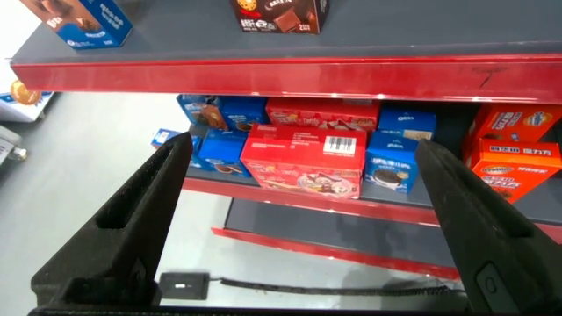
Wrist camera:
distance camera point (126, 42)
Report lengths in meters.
Approximately 0.367 m.

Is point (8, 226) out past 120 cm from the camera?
Yes.

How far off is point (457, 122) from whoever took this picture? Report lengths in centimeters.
Approximately 65.4 cm.

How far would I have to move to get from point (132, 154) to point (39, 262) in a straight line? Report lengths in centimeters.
Approximately 70.7 cm.

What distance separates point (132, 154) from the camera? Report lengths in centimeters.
Approximately 160.9 cm.

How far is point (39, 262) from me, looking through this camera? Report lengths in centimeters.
Approximately 145.9 cm.

